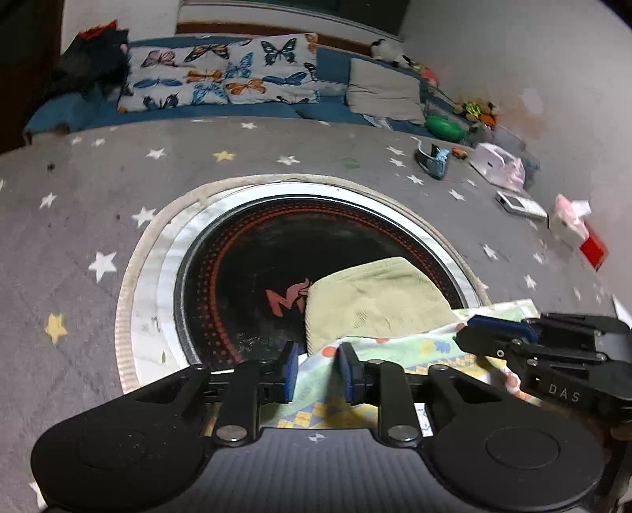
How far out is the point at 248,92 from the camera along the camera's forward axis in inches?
52.65

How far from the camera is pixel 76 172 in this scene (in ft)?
0.758

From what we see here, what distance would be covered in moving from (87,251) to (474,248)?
15.03 inches

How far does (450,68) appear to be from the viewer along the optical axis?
1.806 metres

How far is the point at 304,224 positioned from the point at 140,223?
143 mm

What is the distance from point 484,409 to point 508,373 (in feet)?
0.522

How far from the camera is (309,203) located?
281mm

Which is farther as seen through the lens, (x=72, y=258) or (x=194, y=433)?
(x=72, y=258)

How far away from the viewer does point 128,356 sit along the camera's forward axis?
14.0 centimetres

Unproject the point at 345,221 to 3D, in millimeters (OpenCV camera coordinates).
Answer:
(26, -54, 277)

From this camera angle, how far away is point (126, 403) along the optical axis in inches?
2.40

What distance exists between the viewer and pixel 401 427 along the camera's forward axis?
2.43 inches

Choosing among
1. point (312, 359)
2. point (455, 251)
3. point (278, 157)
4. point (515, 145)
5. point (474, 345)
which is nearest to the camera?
point (312, 359)

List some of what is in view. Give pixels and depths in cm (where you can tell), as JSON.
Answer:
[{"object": "patterned cloth", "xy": [415, 347], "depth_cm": 17.4}, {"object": "pale green garment", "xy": [375, 292], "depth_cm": 21.0}, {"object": "round black hotplate", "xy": [257, 257], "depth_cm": 22.1}, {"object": "red box", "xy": [593, 249]}]

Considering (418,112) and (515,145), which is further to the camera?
(418,112)

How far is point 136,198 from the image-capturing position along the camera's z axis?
22.5 centimetres

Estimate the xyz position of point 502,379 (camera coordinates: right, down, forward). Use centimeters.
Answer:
(13.8, 7.6, 17.7)

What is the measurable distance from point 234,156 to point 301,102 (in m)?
1.528
